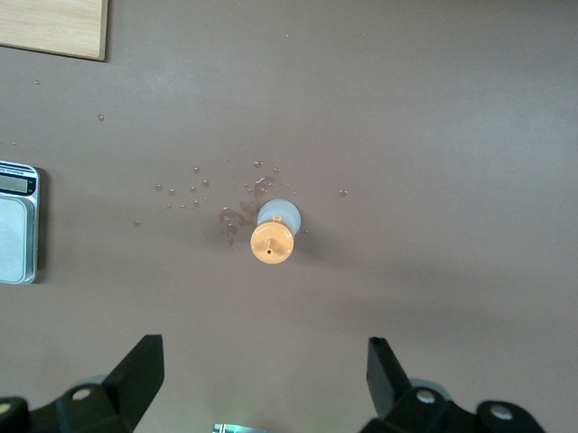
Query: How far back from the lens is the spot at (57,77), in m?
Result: 0.552 meters
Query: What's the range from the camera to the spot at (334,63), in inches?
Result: 21.2 inches
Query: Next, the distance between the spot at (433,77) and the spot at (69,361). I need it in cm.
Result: 80.0 centimeters
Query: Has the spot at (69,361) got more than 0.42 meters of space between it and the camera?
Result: Yep
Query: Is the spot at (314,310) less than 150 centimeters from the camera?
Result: Yep
